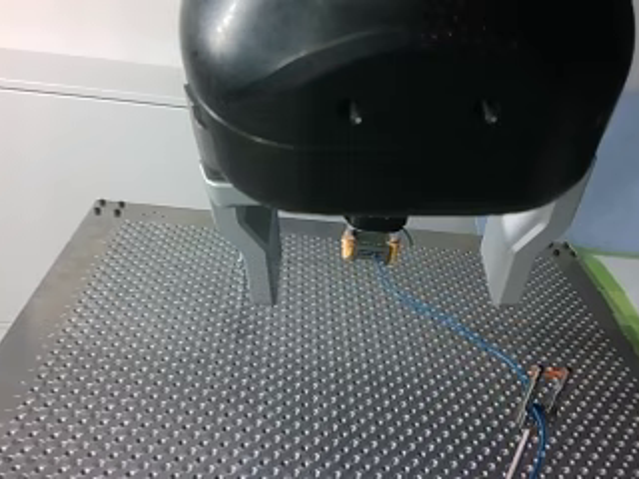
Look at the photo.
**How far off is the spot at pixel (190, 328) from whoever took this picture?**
75.2cm

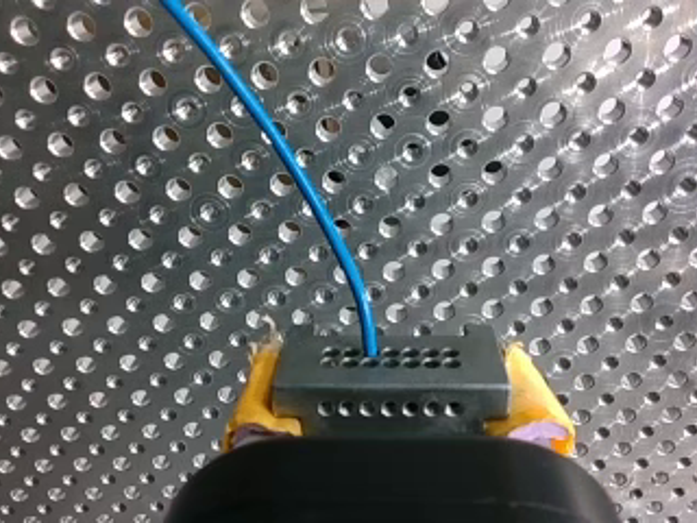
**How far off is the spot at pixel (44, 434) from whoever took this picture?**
32.2cm

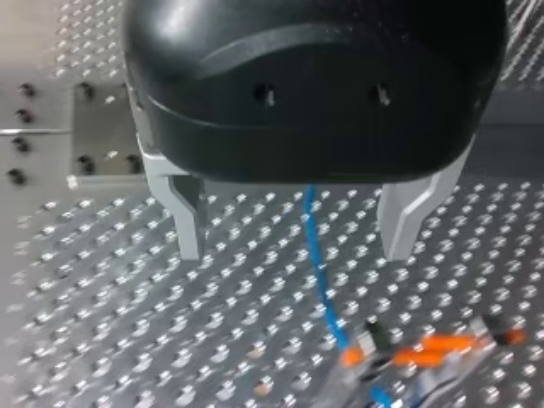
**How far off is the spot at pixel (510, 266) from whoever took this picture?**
34.7cm

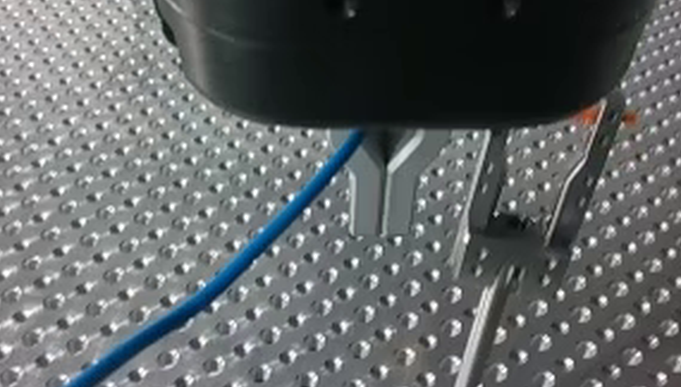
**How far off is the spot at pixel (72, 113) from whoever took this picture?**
43.7cm

